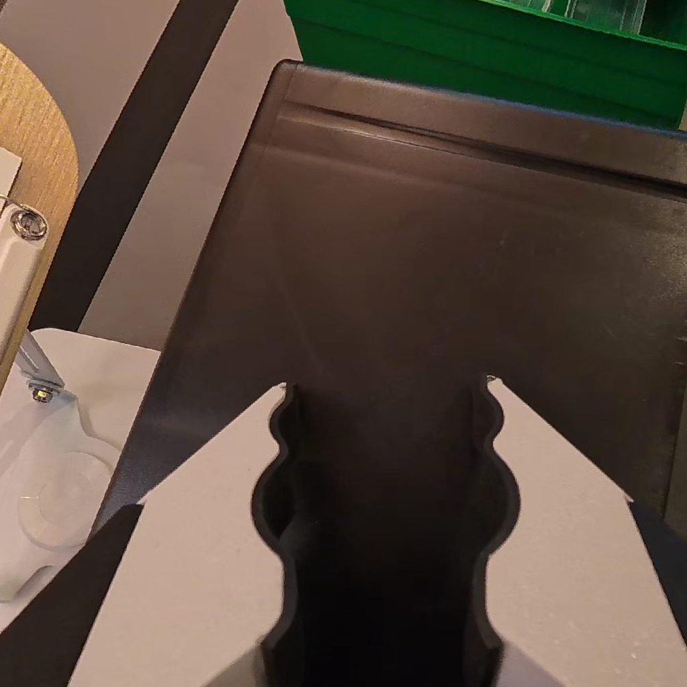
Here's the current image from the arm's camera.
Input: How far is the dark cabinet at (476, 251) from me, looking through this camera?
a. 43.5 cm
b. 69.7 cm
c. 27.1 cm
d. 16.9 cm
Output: d.
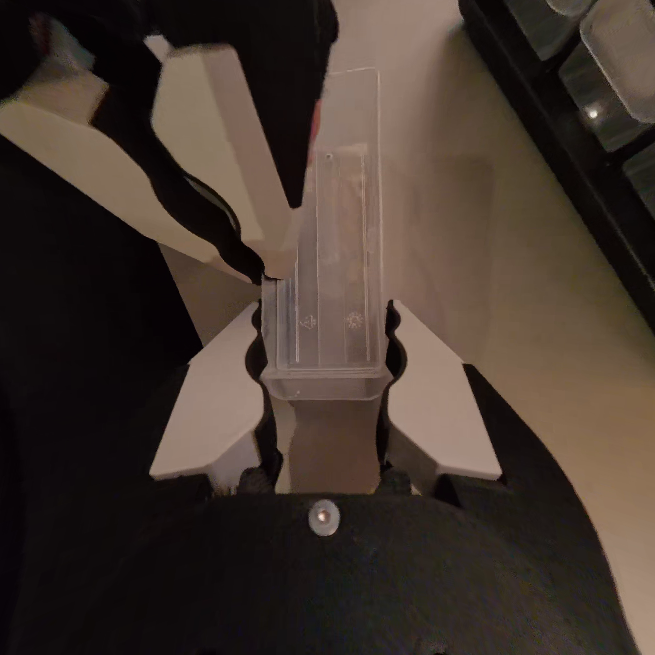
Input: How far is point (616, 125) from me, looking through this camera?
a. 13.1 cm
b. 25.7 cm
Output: a.
